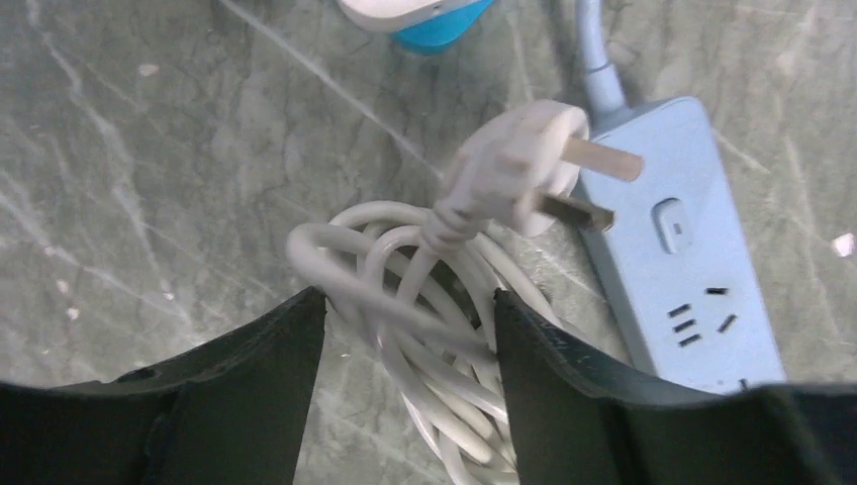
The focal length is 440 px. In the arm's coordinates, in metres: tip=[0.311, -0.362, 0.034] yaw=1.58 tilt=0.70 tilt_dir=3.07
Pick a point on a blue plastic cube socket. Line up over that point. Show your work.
Blue plastic cube socket: at (670, 255)
Going straight down, the gripper lands at: (409, 296)
Error right in the picture ≈ 0.087 m
Error up in the picture ≈ 0.016 m
Picture right, in the arm's axes = (cos(yaw), sin(yaw)) = (cos(1.58), sin(1.58)) = (-0.009, 1.000)
Picture up, in the arm's axes = (-sin(yaw), cos(yaw)) = (-1.000, -0.009)
Move = error right · picture right + error up · picture up = 0.087 · (-0.009, 1.000) + 0.016 · (-1.000, -0.009) = (-0.017, 0.087) m
Target = tip + move = (0.311, -0.362) + (-0.017, 0.087) = (0.294, -0.275) m
Distance to move = √((-0.017)² + 0.087²) = 0.089 m
Already lined up (within 0.02 m)? 0.089 ≥ 0.02, so no
